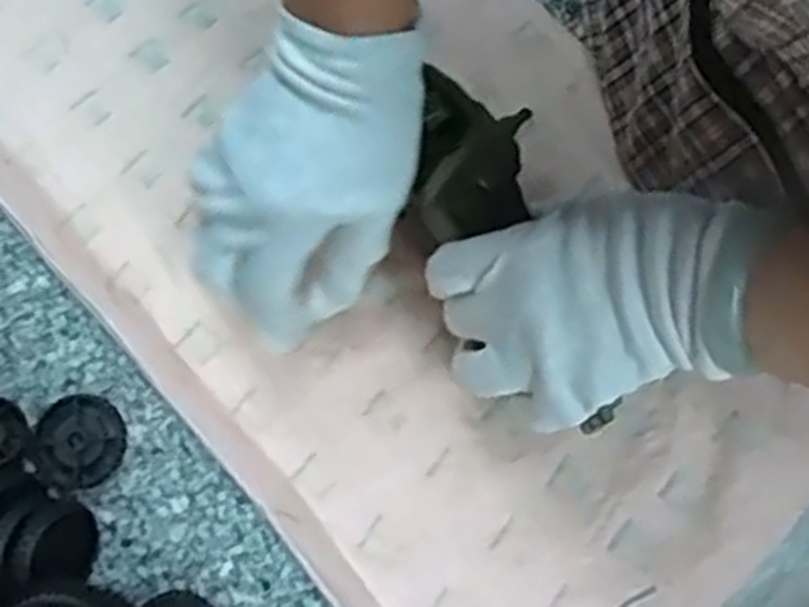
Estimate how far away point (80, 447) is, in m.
0.481
